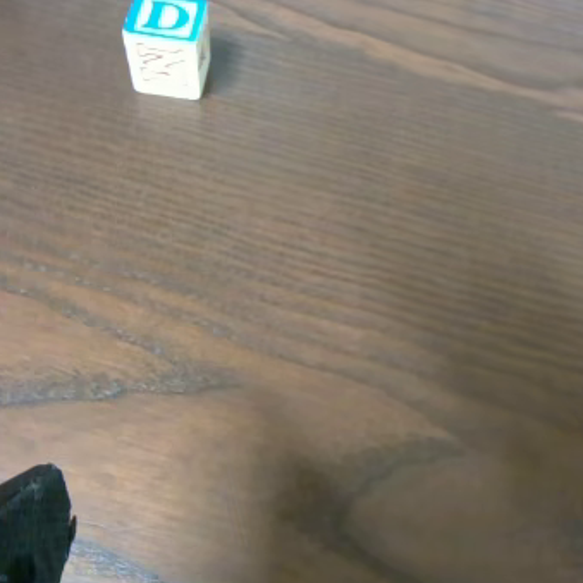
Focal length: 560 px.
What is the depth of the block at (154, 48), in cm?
22.5
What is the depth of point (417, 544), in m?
0.17
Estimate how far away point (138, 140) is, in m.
0.23
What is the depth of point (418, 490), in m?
0.18
